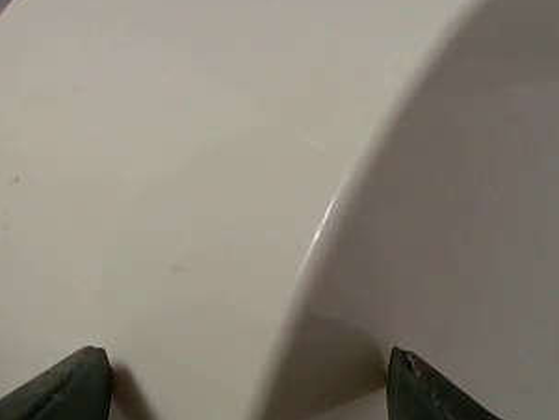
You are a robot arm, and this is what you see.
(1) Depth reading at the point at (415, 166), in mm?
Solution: I'd estimate 136 mm.
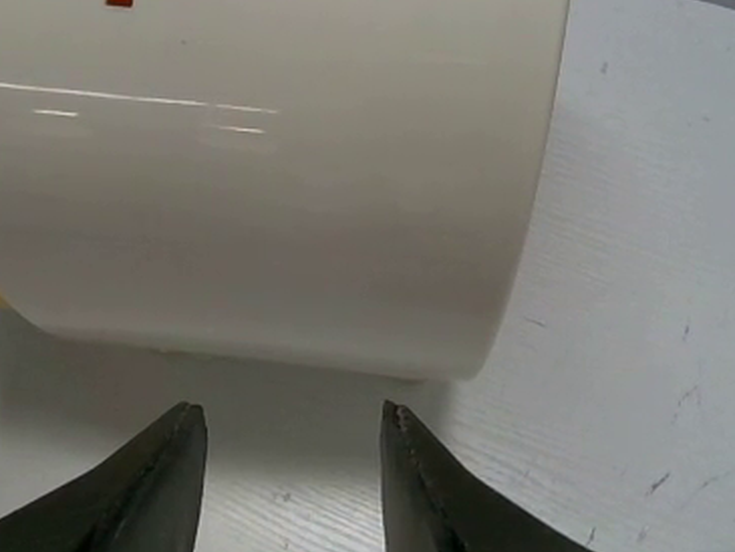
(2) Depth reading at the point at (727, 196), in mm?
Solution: I'd estimate 437 mm.
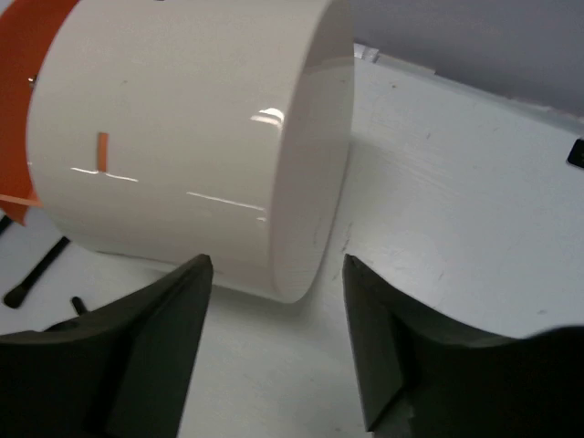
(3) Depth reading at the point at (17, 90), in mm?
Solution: I'd estimate 267 mm.
